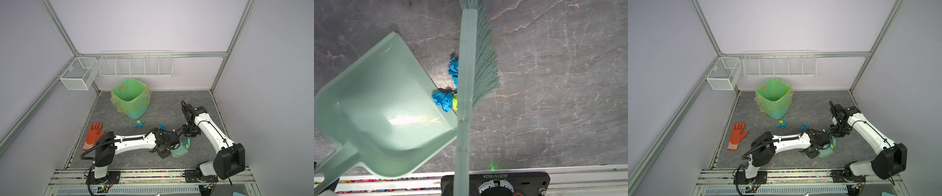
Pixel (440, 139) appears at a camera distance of 23.2 centimeters.
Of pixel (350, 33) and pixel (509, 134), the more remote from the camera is pixel (509, 134).
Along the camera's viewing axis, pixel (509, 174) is 29.4 centimeters out.
